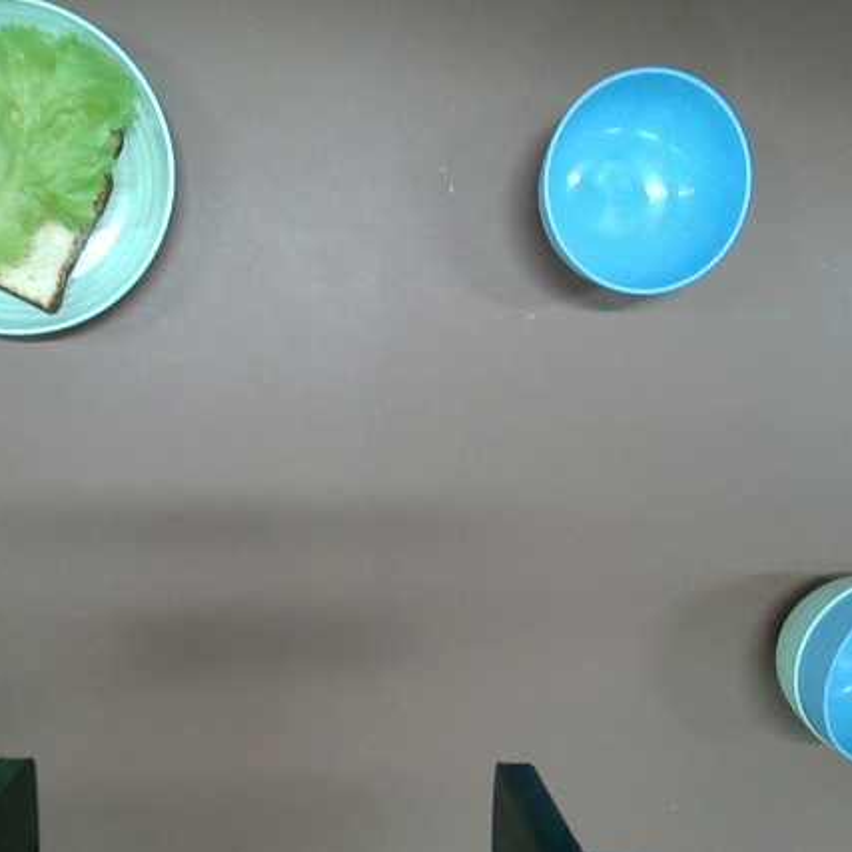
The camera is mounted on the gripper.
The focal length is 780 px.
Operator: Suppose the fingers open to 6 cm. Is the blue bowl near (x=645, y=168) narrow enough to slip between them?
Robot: No
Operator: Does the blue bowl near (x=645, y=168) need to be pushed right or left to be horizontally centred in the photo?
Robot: Left
